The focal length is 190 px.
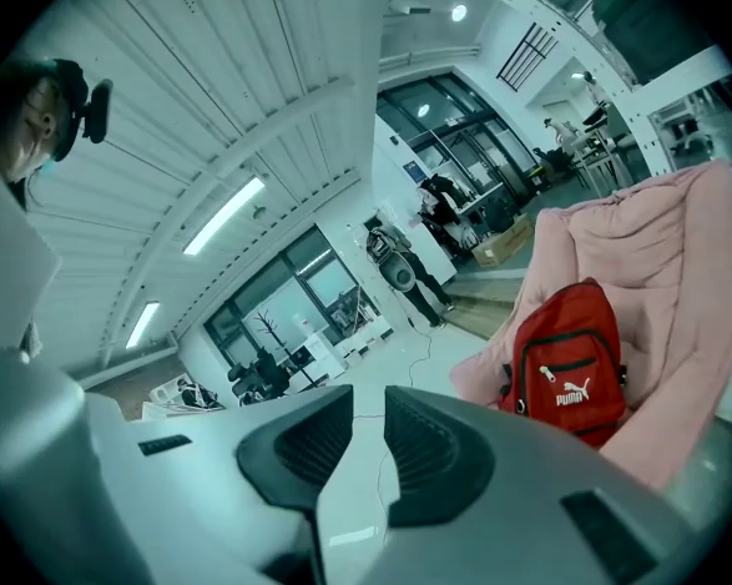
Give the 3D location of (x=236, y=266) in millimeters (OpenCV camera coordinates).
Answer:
(-2483, -508, 3185)

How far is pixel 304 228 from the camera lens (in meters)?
3.49

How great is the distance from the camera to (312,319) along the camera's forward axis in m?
3.58

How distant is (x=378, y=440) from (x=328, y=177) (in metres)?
3.65

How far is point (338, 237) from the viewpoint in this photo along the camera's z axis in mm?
3157

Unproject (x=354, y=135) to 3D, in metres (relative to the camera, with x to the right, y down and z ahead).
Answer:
(-0.158, -2.199, 2.192)

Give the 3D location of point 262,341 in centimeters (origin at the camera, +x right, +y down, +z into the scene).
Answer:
(-216.6, 101.4, 358.6)

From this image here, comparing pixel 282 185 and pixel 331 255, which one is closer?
pixel 282 185

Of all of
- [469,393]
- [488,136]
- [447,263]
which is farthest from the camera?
[488,136]

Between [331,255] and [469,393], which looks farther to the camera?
[331,255]

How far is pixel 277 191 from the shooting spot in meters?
2.42

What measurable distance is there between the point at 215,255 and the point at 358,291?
2.58 metres

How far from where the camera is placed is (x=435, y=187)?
2865 millimetres

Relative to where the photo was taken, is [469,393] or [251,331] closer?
[469,393]

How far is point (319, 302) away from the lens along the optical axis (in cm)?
359.3

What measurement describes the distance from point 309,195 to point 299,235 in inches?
32.55

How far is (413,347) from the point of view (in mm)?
2277

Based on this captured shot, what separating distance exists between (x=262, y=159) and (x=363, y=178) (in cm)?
194.9

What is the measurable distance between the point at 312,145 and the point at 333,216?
130.2 cm

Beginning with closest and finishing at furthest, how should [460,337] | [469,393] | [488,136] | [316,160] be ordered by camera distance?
[469,393] < [460,337] < [316,160] < [488,136]

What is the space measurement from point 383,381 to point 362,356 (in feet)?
3.78

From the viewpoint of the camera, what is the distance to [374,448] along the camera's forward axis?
1.23 metres

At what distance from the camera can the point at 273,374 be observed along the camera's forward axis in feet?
10.07
